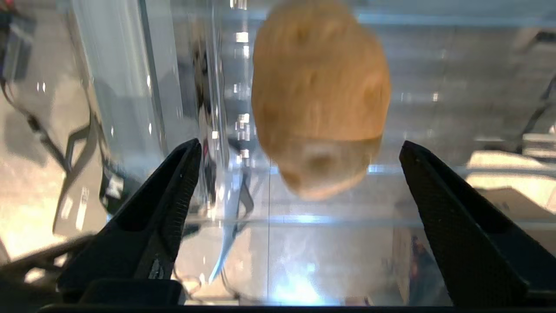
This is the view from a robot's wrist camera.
### Estimate the camera's range to the surface at (37, 246). Reply in plain English.
That's 1.39 meters.

